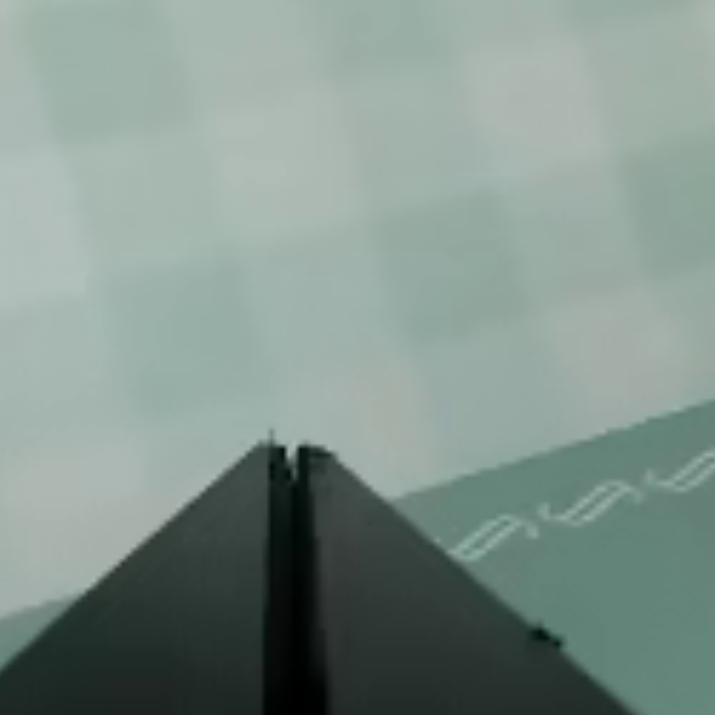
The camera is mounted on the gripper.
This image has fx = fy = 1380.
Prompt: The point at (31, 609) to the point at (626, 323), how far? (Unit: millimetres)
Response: 183 mm

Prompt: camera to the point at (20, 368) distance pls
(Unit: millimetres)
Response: 350 mm

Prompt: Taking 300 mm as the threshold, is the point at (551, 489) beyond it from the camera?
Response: yes

